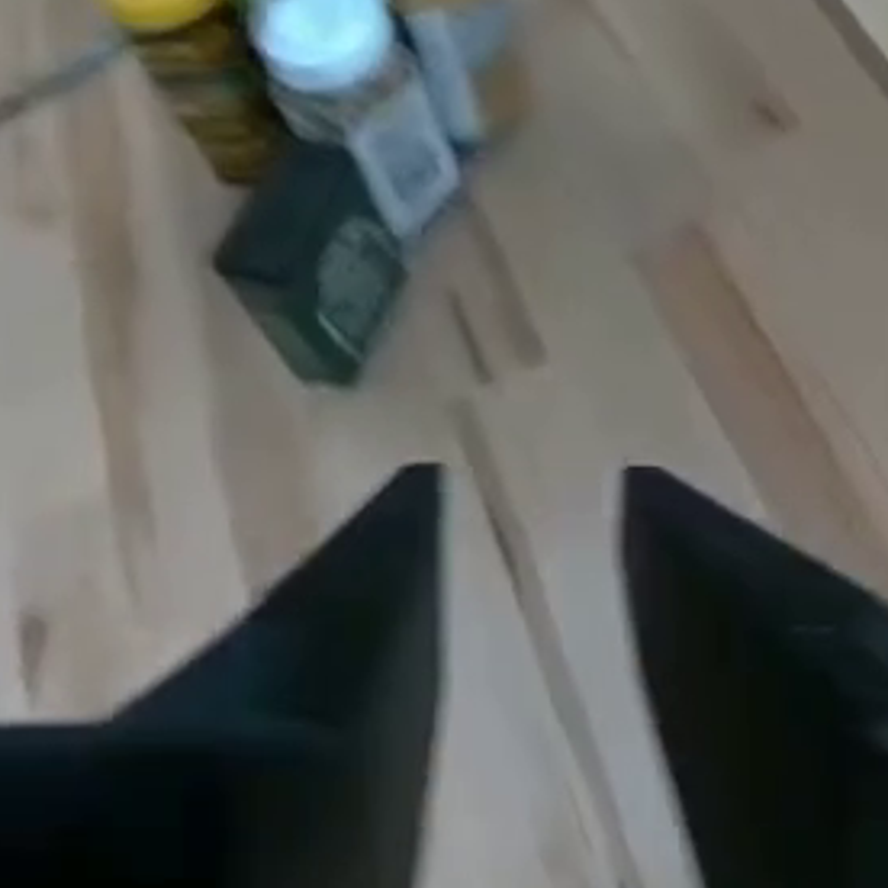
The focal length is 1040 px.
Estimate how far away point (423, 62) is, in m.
0.39
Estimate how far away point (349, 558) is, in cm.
8.1
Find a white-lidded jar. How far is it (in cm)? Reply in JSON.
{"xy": [326, 33], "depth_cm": 34.9}
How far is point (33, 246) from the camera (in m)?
0.48
